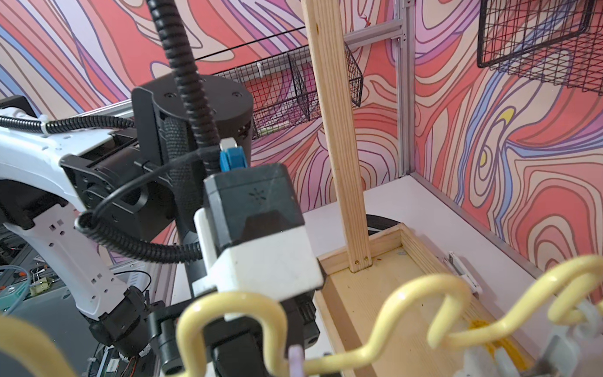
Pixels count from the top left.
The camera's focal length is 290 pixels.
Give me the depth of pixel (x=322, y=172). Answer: around 34.7in
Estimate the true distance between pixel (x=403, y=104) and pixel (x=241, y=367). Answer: around 31.8in
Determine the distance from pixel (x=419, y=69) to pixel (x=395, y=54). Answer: around 2.9in
